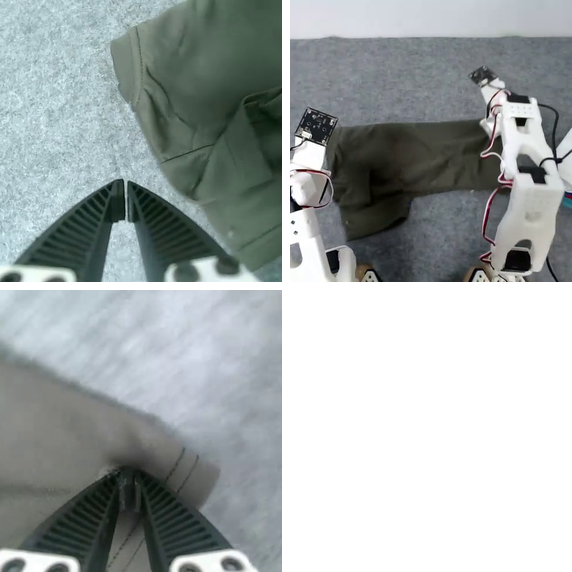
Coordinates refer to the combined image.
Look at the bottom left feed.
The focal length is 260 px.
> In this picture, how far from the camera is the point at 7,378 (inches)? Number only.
4.4
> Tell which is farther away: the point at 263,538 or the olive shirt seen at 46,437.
point at 263,538
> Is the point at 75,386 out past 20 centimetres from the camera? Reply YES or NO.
NO
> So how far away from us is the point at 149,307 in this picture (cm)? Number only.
10.9
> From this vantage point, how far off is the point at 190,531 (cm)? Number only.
8.9
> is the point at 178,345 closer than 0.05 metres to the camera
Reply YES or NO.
NO
